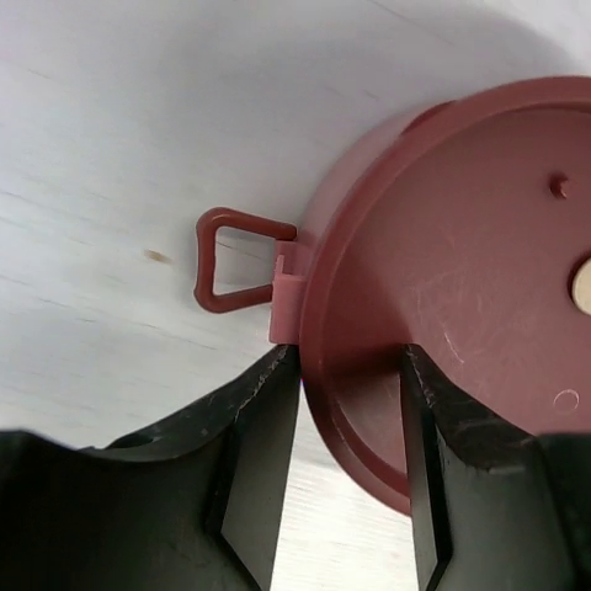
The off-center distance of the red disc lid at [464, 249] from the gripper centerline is 3.5 cm to the right.
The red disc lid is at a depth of 14.4 cm.
